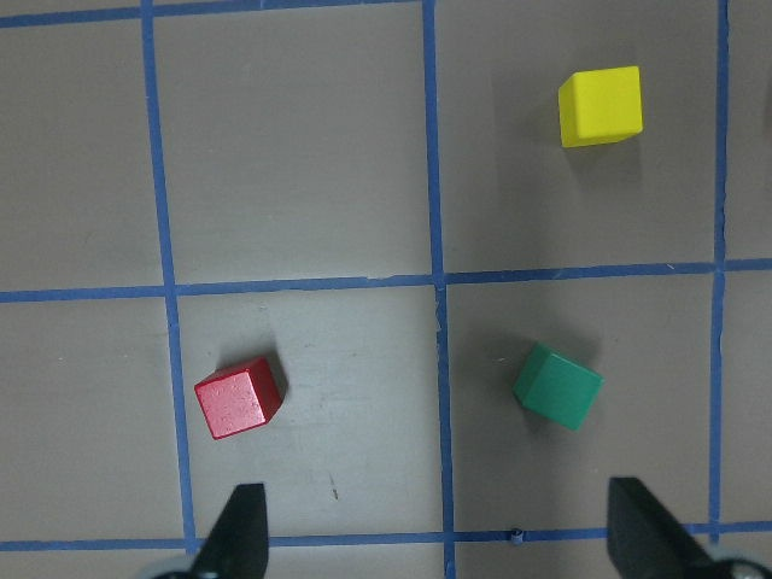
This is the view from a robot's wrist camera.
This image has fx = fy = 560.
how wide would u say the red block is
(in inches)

Best guess: 2.7 inches.

